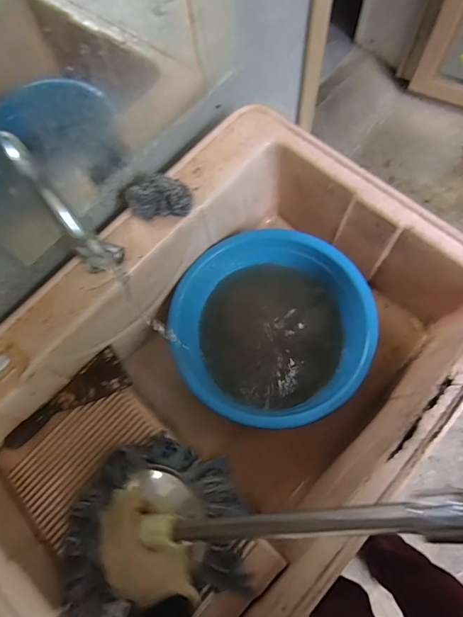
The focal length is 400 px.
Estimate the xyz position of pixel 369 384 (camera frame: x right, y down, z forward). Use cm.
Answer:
(25.8, 14.2, 74.8)

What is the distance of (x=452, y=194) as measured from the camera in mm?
1558

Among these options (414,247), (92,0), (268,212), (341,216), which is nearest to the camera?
(414,247)

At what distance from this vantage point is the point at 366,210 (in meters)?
0.645

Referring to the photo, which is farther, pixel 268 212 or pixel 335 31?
pixel 335 31

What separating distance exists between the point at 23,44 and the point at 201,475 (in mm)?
1013

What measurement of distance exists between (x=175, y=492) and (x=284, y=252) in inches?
17.56

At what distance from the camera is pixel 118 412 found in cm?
63.3

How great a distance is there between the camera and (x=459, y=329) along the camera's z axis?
0.654 metres

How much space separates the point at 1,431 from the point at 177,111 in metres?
0.591

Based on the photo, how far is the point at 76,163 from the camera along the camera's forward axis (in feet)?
1.822

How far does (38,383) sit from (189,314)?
263 mm

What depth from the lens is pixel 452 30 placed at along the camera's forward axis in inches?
54.37

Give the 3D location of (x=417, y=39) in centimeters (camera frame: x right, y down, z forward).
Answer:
(68.2, -98.9, 149.1)

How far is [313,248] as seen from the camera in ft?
2.365

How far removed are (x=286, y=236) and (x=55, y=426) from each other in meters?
0.501

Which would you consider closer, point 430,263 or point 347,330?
point 430,263

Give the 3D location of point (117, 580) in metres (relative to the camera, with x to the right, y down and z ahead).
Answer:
(-0.131, 0.312, 0.456)

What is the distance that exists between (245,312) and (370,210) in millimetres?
278

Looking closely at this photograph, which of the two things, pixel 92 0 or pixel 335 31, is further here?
pixel 92 0

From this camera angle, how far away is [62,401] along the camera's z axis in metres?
0.651

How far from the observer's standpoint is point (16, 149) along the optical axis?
32.8 centimetres

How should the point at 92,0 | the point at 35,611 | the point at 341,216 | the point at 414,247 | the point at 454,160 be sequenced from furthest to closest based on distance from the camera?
the point at 92,0, the point at 454,160, the point at 341,216, the point at 414,247, the point at 35,611
